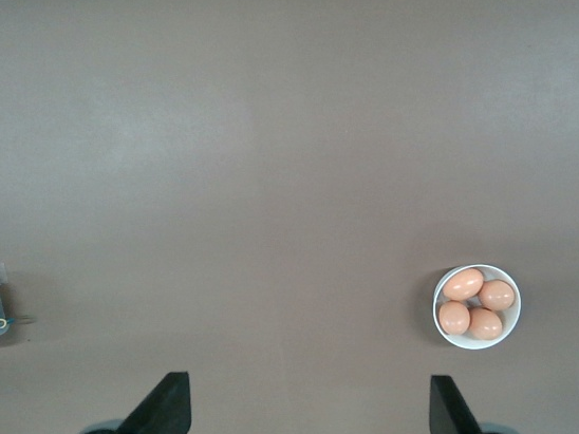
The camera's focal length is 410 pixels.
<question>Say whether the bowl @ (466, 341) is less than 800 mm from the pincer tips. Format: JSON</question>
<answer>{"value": true}</answer>
